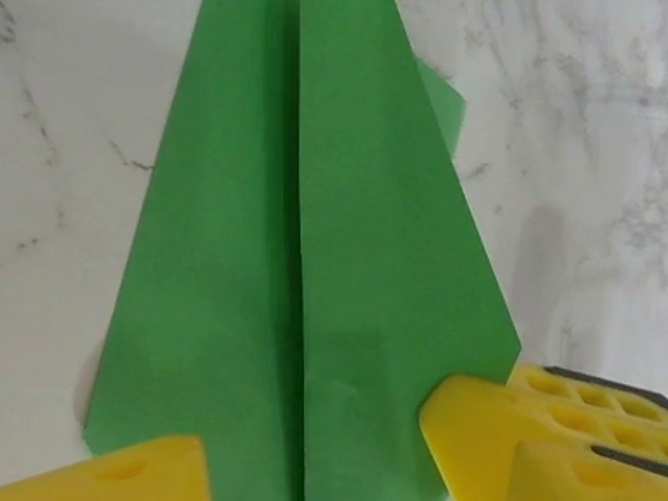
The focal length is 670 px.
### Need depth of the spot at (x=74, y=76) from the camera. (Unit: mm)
approx. 110 mm

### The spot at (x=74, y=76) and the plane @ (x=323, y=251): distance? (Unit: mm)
approx. 60 mm

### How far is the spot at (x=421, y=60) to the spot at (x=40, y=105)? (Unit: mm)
approx. 108 mm

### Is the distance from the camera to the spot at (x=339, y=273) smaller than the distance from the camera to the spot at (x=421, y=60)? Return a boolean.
true

